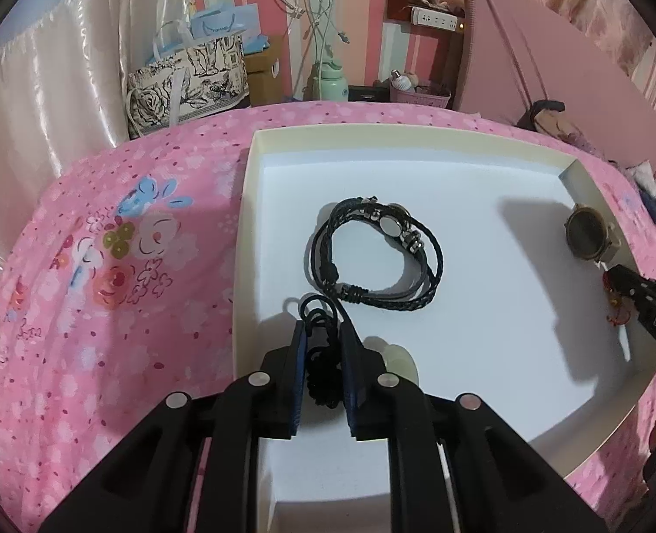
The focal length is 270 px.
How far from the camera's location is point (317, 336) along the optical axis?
12.5 centimetres

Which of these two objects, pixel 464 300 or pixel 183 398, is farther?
pixel 464 300

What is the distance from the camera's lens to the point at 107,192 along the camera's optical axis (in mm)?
177

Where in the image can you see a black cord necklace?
[323, 373]

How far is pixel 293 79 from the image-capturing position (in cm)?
73.0

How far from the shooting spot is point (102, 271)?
0.13m

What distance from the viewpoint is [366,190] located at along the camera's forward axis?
178 millimetres

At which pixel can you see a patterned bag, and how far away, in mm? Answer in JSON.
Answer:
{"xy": [184, 86], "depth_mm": 346}

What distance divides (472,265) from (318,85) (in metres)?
0.78

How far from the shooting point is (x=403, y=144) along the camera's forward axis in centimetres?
18.1

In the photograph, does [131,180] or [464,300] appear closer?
[464,300]

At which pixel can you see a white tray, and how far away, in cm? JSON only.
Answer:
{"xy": [466, 143], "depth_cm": 18.1}

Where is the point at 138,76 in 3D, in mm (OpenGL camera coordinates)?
(-335, 339, -296)

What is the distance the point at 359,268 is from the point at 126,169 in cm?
23.6

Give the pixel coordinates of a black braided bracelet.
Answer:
[377, 256]

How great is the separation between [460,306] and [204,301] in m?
0.14

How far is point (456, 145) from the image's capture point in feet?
0.60

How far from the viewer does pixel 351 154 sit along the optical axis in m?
0.18

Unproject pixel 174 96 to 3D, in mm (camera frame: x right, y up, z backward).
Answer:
(-256, 285, -329)

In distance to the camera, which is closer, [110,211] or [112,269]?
[112,269]

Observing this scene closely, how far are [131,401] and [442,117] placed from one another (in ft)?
1.13
